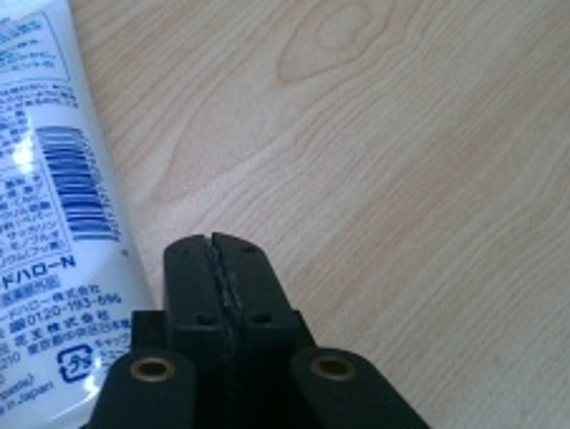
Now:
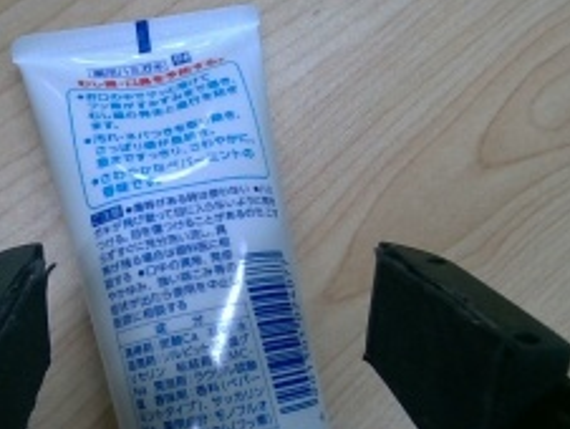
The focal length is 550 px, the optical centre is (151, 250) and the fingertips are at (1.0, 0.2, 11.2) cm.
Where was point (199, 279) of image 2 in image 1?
out of view
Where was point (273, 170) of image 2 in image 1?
[83, 88]
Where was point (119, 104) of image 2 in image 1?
out of view
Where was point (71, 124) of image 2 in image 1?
out of view
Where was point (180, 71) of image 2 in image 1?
out of view
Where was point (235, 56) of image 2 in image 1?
[44, 10]
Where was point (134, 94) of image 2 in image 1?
out of view
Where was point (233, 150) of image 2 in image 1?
[34, 62]
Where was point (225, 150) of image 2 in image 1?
[27, 62]
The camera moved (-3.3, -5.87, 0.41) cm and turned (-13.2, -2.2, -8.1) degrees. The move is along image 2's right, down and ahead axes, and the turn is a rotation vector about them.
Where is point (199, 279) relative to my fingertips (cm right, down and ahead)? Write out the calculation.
Same point in image 1: out of view, so can't triangulate
Estimated depth: about 10.8 cm
Right of the camera = (x - centre x) * depth / focal length = (199 - 151) * 10.8 / 550 = 0.9 cm
Down from the camera = (y - centre y) * depth / focal length = (279 - 250) * 10.8 / 550 = 0.6 cm
Offset = (right, down, depth) - fingertips = (0.9, 0.6, 10.8) - (1.0, 0.2, 11.2) = (-0.1, 0.4, -0.4) cm
Between the fingers? yes
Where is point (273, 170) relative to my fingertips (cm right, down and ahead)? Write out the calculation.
Same point in image 1: (83, 88)
Lens distortion: small
Corrected for the turn = (83, 88) rotated by (13.2, 2.2, 8.1) degrees = (134, -69)
Parallax in y = -69 - 170 = -239 px
Pixels from centre = -69 - 250 = -319 px
Depth = (focal length * move down - pixels from centre * move ahead) / parallax = (550 * (-5.87) - (-319) * 0.41) / (-239) = (-3228.5 - (-130.79)) / (-239) = -3097.71 / (-239) = 13.0 cm
Right of the camera = (x - centre x) * depth / focal length = (273 - 151) * 13.0 / 550 = 2.9 cm
Down from the camera = (y - centre y) * depth / focal length = (170 - 250) * 13.0 / 550 = -1.9 cm
Offset = (right, down, depth) - fingertips = (2.9, -1.9, 13.0) - (1.0, 0.2, 11.2) = (1.9, -2.1, 1.8) cm
Between the fingers? no
